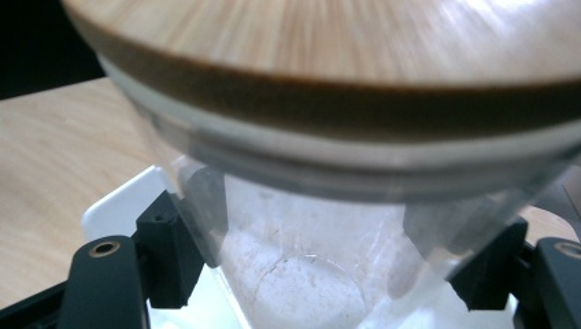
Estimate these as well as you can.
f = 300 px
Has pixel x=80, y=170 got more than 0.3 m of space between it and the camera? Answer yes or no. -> Yes
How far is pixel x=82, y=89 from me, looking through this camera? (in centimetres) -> 63.7
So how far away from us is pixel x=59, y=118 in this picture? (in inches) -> 19.9
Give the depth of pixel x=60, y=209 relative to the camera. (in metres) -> 0.309
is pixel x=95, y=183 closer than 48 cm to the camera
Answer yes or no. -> Yes
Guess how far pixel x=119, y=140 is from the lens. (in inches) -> 17.7
